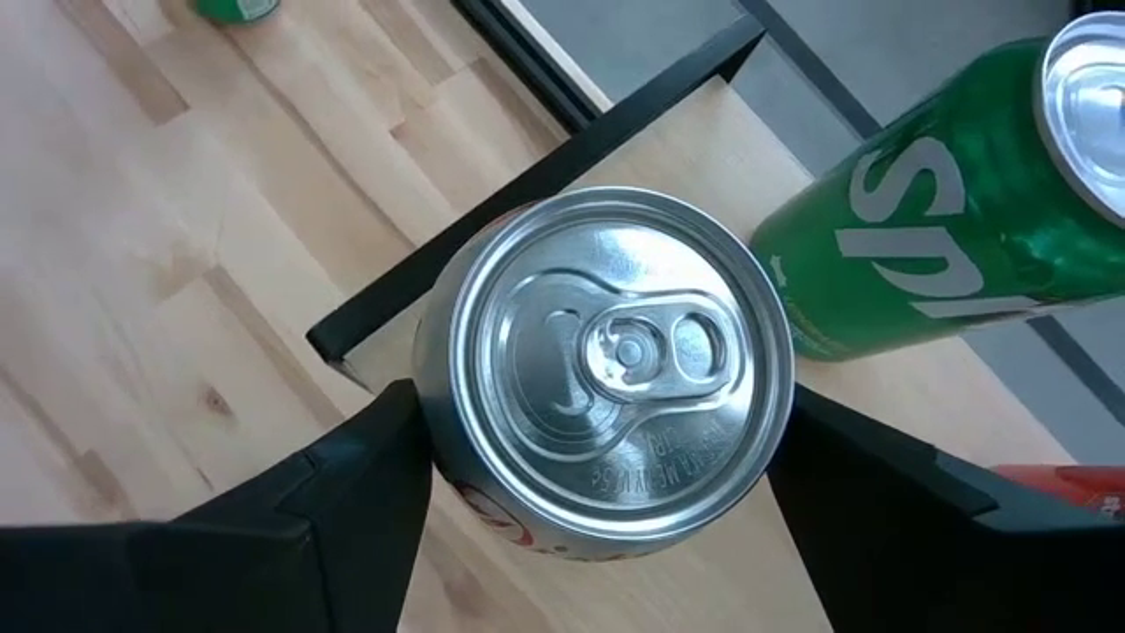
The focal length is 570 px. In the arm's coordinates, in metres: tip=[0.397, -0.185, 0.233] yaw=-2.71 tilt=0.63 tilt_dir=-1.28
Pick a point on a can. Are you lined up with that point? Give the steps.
Can: at (605, 359)
Spot straight below the gripper: (615, 408)
Error right in the picture ≈ -0.007 m
Error up in the picture ≈ 0.004 m
Picture right, in the arm's axes = (cos(yaw), sin(yaw)) = (cos(-2.71), sin(-2.71)) = (-0.908, -0.418)
Picture up, in the arm's axes = (-sin(yaw), cos(yaw)) = (0.418, -0.908)
Move = error right × picture right + error up × picture up = -0.007 × (-0.908, -0.418) + 0.004 × (0.418, -0.908) = (0.008, -0.001) m
New position = tip + move = (0.397, -0.185) + (0.008, -0.001) = (0.405, -0.186) m
Distance to move = √(0.008² + (-0.001)²) = 0.008 m
Lined up (within 0.02 m)? 0.008 < 0.02, so yes
